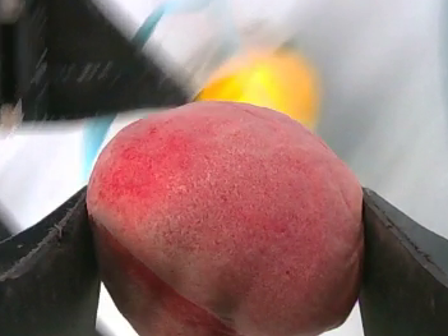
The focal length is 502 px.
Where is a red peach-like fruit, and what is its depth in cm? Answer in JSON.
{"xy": [230, 216], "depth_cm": 10.6}
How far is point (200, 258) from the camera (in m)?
0.10
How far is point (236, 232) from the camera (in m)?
0.10
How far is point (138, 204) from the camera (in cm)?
11.0
